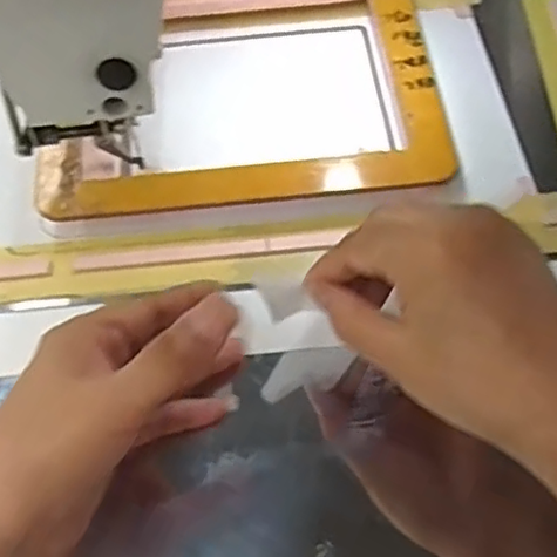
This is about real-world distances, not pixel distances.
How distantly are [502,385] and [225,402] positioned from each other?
14.7cm

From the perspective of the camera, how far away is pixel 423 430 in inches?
16.66

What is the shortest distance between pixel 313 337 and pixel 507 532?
0.465 feet

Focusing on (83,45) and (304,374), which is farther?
(304,374)

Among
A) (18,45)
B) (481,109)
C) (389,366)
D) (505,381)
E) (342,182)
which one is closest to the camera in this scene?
(505,381)

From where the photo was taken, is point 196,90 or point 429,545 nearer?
point 429,545

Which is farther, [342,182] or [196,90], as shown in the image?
[196,90]

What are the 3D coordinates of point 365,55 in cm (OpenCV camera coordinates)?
(5.8, -15.1, 51.2)

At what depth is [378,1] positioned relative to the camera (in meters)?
0.495

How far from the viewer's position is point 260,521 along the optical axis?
346mm

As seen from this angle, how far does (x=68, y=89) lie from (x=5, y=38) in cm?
3.8

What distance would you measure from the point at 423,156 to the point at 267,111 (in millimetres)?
118

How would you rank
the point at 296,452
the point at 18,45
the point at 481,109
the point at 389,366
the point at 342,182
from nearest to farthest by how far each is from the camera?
the point at 389,366, the point at 18,45, the point at 296,452, the point at 342,182, the point at 481,109

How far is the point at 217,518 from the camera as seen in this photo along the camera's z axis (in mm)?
342

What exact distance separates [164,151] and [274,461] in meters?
0.212

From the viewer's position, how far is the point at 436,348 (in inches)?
10.92

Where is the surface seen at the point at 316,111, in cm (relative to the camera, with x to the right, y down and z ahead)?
(2.5, -11.0, 49.8)

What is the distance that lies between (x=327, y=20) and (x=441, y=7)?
0.080 meters

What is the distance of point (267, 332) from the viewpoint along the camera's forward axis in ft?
1.279

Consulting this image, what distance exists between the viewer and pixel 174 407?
353mm

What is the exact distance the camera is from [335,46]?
51.6 centimetres

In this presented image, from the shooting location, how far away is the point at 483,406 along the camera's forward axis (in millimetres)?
272

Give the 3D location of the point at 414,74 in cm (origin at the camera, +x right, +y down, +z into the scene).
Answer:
(8.2, -12.3, 45.9)
